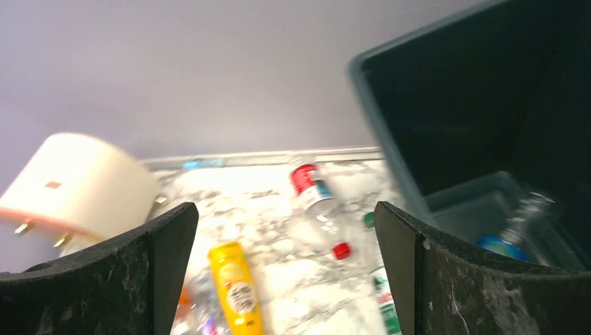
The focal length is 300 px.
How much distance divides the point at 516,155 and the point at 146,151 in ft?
2.74

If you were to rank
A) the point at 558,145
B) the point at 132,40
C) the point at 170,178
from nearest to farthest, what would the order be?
the point at 558,145
the point at 132,40
the point at 170,178

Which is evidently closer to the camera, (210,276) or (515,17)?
(515,17)

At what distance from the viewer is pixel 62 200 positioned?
515mm

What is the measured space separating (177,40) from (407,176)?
0.44 metres

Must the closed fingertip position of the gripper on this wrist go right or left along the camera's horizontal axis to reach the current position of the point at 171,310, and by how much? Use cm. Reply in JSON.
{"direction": "left", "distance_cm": 4.3}

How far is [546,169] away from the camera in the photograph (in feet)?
1.45

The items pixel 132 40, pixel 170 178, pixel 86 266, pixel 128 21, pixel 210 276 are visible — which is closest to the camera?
pixel 86 266

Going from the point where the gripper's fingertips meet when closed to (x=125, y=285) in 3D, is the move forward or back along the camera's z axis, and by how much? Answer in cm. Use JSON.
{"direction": "back", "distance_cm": 6.2}

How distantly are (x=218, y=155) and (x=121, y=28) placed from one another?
361 mm

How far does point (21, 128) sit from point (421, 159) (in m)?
0.92

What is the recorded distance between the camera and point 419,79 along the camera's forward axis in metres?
0.34

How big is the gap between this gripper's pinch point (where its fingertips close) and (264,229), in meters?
0.49

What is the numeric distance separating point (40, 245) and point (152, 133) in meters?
0.41

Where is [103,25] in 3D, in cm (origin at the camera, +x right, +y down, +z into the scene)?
(-31.1, -23.1, 47.8)

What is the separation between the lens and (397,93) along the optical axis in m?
0.34

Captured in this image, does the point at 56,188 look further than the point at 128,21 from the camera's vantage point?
Yes

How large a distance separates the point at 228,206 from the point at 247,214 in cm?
5.5

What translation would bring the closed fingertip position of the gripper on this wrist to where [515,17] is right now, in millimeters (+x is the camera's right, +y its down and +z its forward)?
(227, -172, 153)

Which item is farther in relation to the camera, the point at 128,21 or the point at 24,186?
the point at 24,186

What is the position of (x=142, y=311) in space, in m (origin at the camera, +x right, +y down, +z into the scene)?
(-0.050, 0.046, 0.097)

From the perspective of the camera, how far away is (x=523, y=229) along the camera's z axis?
44.2 centimetres

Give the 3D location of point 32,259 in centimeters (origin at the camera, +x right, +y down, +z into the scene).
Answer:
(-66.4, 22.4, 74.7)

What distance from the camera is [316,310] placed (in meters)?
0.52

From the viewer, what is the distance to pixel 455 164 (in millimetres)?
494

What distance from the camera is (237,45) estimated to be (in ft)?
1.57

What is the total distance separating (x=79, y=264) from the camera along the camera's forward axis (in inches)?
2.97
